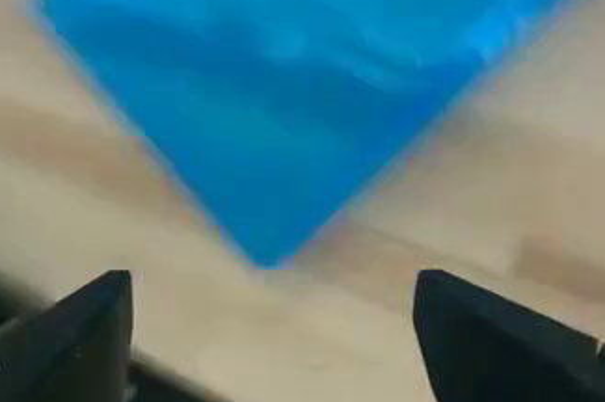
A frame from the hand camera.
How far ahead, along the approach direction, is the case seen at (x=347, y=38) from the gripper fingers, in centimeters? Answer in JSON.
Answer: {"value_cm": 9.4}
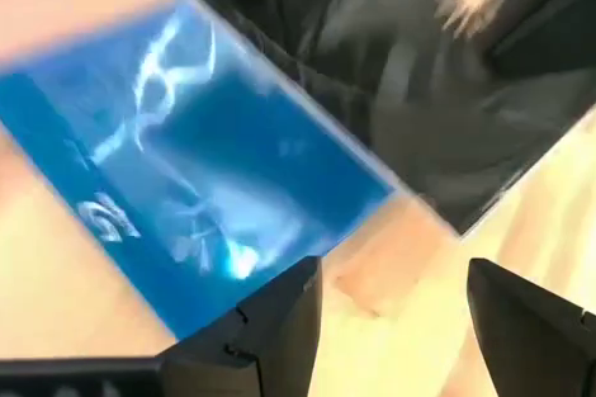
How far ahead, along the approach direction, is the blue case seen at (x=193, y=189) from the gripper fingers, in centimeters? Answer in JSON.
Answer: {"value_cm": 10.0}
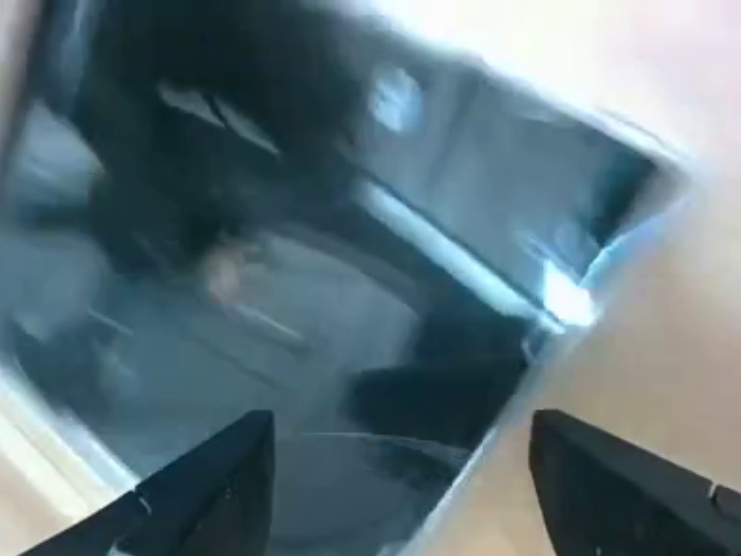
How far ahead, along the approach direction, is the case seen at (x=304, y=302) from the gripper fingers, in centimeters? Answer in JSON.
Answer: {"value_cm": 3.4}
